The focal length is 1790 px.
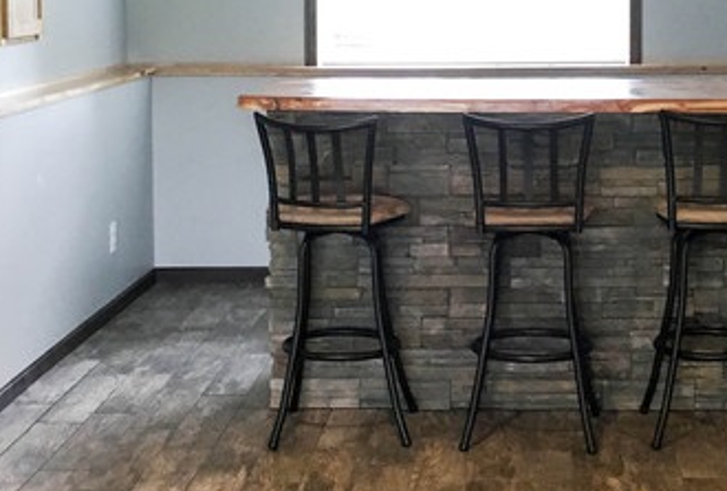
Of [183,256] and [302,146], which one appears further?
[183,256]

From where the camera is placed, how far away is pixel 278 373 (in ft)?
18.9

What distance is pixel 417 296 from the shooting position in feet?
18.6

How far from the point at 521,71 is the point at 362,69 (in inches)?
27.4

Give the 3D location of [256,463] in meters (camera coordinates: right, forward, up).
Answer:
(-0.30, 5.14, -0.62)

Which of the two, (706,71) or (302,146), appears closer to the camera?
(302,146)

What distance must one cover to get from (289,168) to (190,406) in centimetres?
105

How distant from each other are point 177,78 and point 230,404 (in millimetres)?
2527

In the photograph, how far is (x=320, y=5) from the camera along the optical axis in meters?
7.94

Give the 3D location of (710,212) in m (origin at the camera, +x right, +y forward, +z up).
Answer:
(1.01, 5.15, 0.10)

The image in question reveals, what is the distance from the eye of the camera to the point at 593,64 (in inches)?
308

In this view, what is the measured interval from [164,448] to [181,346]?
1467 mm

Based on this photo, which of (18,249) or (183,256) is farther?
(183,256)

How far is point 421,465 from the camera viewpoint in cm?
509

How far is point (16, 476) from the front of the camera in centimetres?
504

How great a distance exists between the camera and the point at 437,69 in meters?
7.82

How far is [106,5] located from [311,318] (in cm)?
240

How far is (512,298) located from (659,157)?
64 cm

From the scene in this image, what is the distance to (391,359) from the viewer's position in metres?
5.42

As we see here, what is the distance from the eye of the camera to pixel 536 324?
5.64 meters

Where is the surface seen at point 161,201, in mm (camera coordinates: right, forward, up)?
(-905, 8094, 199)
